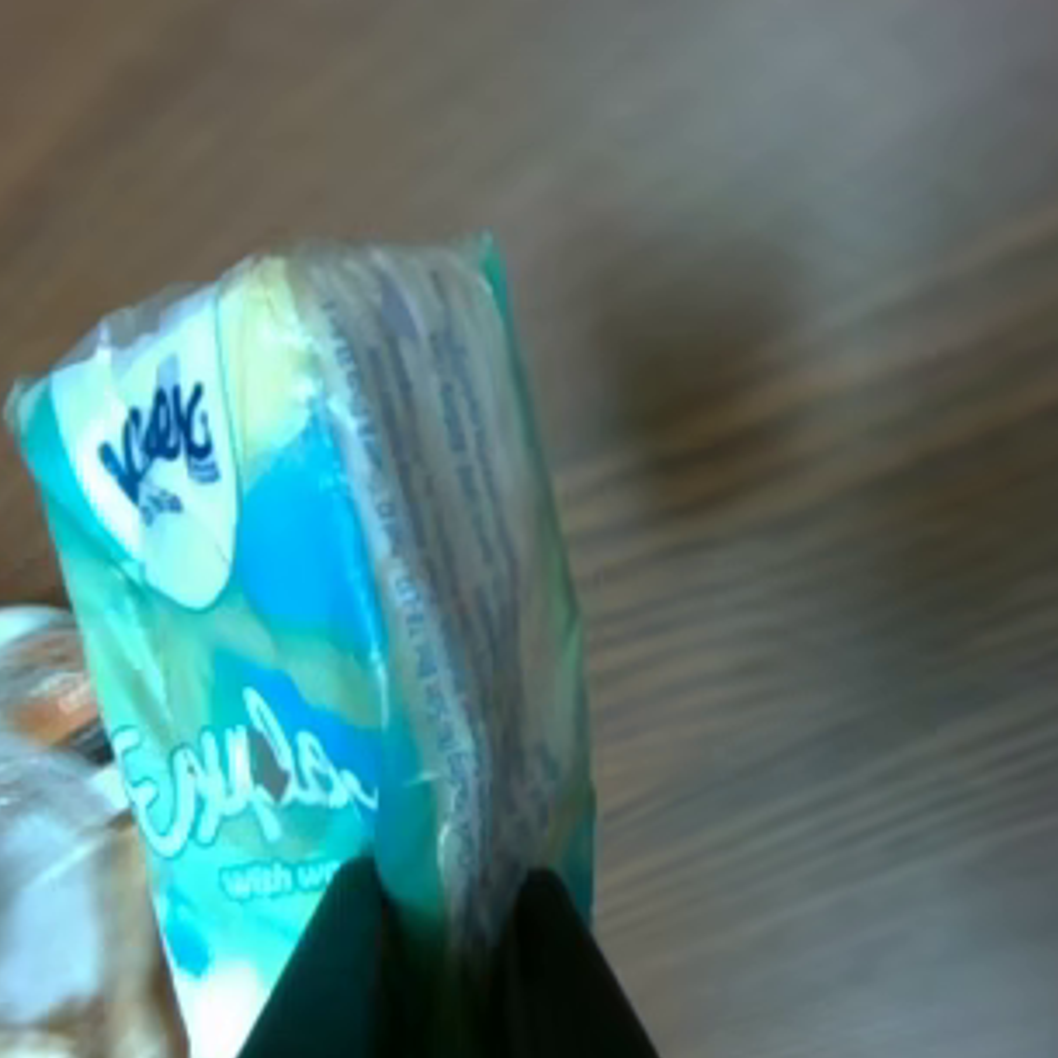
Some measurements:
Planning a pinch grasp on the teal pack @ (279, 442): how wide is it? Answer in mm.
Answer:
Looks like 44 millimeters.
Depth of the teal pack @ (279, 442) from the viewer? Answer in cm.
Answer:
8.0 centimeters from the camera.
